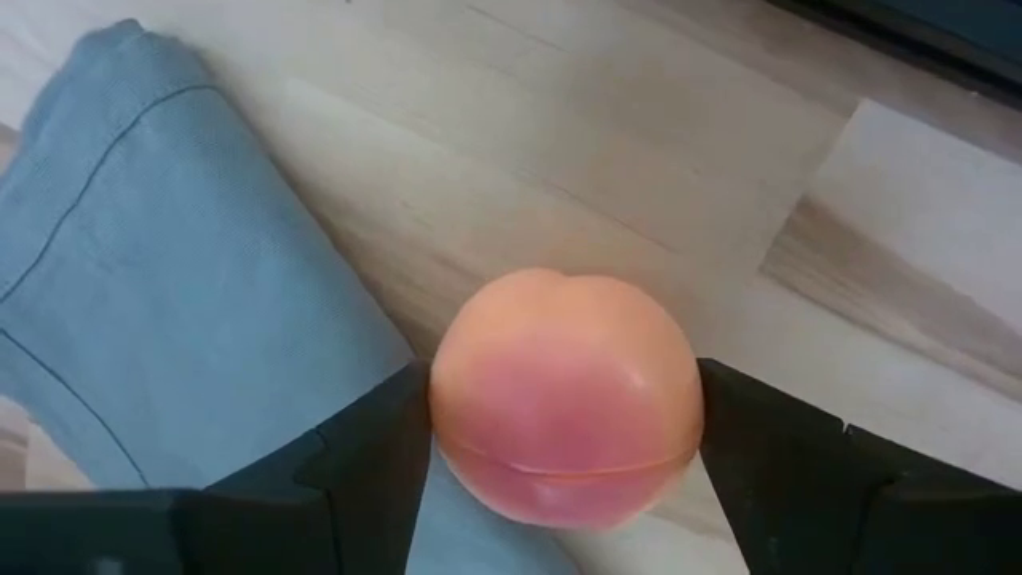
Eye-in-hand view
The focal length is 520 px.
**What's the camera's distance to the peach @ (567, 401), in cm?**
9 cm.

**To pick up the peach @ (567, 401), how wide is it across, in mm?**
49 mm.

